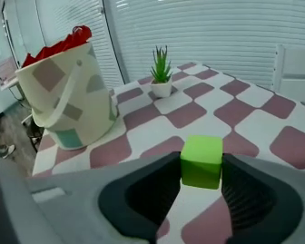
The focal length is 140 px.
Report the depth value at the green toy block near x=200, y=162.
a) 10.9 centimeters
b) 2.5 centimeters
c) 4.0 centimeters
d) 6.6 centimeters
a
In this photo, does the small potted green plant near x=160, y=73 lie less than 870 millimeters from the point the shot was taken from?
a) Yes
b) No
a
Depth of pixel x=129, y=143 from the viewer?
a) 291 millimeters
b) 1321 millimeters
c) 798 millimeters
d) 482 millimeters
a
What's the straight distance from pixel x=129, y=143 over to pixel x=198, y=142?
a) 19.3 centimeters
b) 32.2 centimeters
a
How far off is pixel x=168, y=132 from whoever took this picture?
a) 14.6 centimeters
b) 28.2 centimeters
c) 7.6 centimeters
b
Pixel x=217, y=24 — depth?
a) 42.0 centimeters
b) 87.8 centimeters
a
